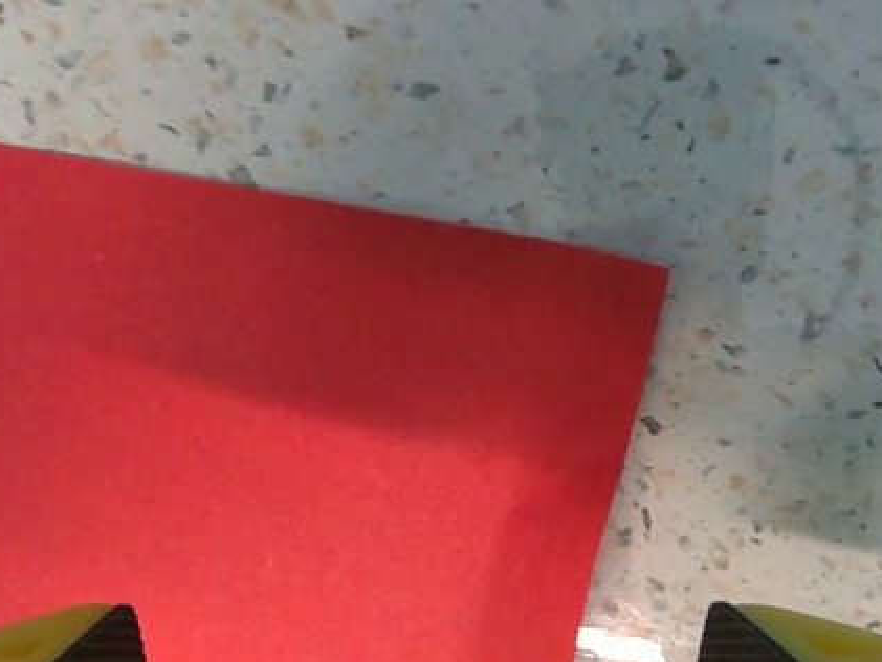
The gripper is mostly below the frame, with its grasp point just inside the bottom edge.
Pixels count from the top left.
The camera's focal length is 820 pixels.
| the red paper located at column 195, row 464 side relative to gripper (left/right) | left |
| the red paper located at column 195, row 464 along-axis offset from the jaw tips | 3.8 centimetres |
